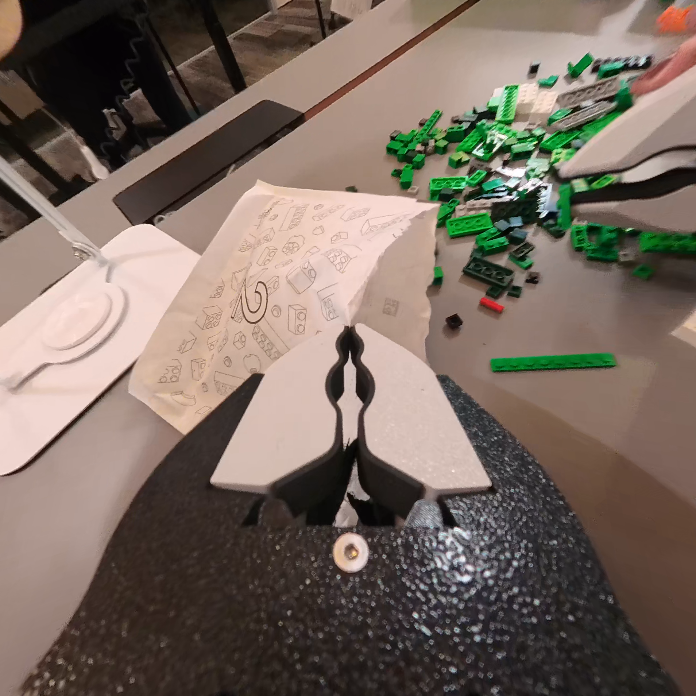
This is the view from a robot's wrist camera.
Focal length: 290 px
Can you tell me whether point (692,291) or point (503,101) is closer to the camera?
point (692,291)

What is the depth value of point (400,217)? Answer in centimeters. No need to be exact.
15

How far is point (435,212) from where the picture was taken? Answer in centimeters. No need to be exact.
15

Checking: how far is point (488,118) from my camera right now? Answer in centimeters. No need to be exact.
30

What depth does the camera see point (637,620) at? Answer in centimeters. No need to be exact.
12

